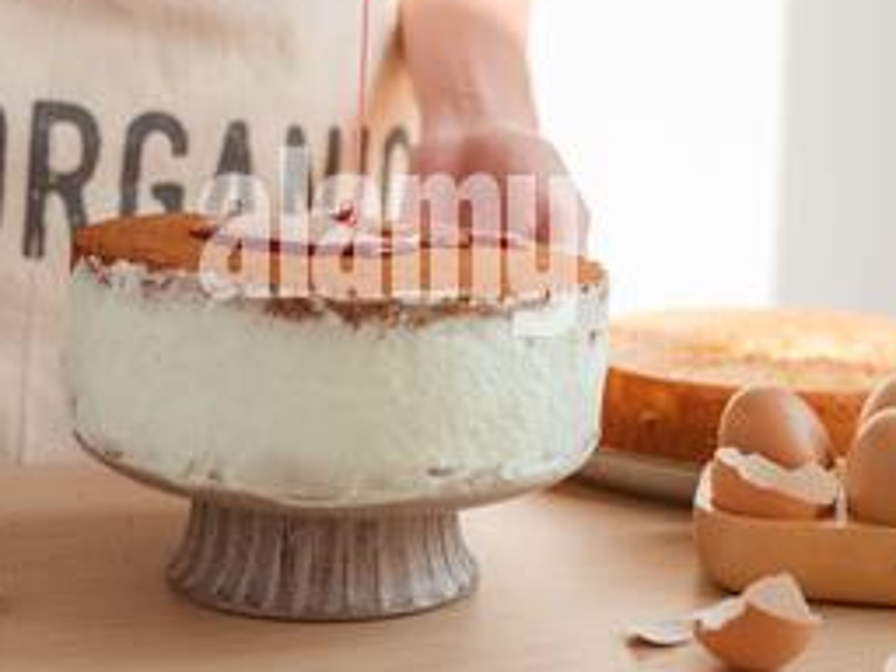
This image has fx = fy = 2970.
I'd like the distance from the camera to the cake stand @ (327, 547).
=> 101.0 centimetres
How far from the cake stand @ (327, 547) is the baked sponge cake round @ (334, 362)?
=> 8.8 centimetres
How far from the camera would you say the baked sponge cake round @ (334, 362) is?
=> 95.0 centimetres
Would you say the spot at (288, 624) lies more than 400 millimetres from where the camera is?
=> Yes
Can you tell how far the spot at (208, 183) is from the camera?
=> 136.3 centimetres
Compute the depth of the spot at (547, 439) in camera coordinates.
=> 98.9 centimetres
